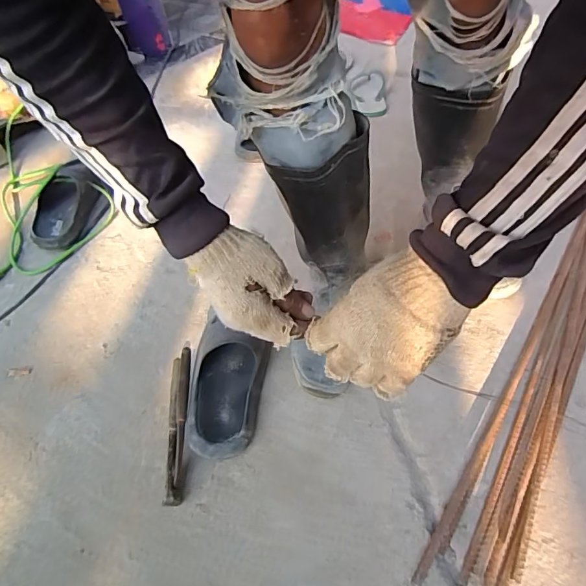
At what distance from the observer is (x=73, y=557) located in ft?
1.821

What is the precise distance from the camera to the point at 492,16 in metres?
0.497

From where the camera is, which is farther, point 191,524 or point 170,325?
point 170,325

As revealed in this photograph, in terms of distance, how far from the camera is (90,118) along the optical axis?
0.327 meters

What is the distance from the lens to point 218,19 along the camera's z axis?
196.9 centimetres

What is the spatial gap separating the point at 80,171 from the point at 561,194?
1.020 m

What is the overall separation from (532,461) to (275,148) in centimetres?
51.5

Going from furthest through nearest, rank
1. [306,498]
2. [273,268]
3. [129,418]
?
[129,418] > [306,498] > [273,268]

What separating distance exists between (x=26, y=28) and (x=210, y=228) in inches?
7.20

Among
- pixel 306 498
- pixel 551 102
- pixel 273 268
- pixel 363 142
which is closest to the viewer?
pixel 551 102

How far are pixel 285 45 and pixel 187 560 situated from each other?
584mm

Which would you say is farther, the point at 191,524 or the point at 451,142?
the point at 451,142

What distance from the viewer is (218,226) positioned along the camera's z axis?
1.285 feet

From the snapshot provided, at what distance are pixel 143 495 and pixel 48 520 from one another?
0.128 m

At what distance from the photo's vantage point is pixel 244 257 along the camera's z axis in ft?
1.268

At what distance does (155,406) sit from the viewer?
0.692 m

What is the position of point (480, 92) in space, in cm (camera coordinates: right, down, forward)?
(25.2, -27.0, 59.0)

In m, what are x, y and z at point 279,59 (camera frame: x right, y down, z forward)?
(-0.013, -0.212, 0.399)

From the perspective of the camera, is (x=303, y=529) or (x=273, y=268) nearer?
(x=273, y=268)

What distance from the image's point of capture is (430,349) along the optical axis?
13.25 inches

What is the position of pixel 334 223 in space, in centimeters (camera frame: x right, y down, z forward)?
(5.3, -9.0, 56.7)

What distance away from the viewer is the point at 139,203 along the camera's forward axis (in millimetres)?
364

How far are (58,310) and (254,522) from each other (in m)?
0.574
